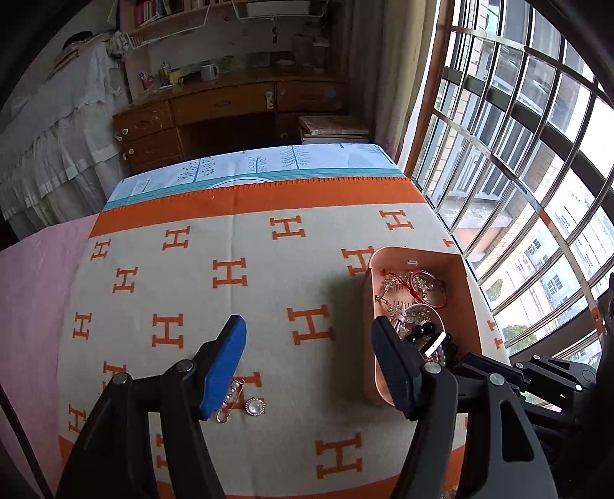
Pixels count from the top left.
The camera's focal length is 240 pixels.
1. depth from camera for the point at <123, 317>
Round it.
About 10 in.
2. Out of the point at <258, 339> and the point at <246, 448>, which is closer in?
That's the point at <246, 448>.
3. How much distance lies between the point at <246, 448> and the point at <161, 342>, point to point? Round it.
It comes to 6 in.
